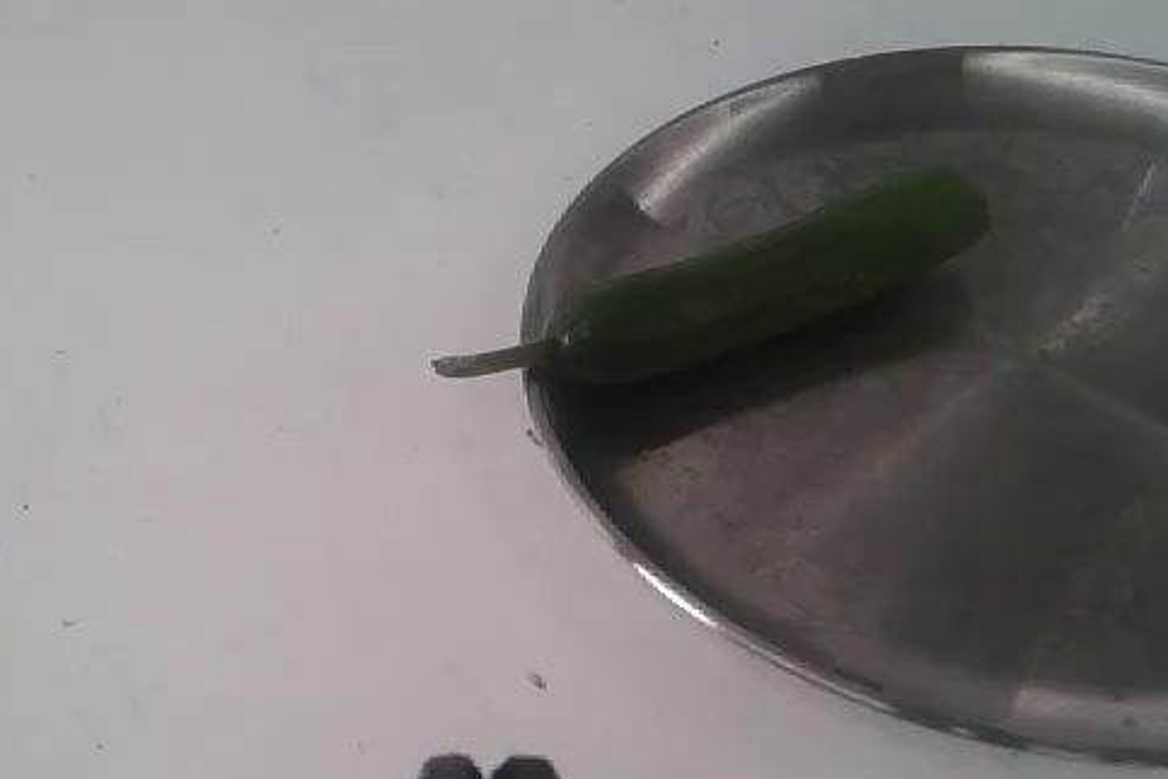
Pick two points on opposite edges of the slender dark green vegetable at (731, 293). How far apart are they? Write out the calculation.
True size ≈ 12.5 cm
Opposite edges: (526, 367), (984, 203)
Size in pixels = √((984 - 526)² + (367 - 203)²) = 486 px
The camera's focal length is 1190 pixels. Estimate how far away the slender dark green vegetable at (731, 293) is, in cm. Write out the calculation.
Distance = focal length × true size / size in pixels = 1190 × 12.5 / 486 = 30.6 cm
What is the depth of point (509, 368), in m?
0.293
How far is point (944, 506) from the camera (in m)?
0.268
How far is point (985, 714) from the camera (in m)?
0.232
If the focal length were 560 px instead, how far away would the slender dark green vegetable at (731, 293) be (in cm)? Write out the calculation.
Distance = focal length × true size / size in pixels = 560 × 12.5 / 486 = 14.4 cm
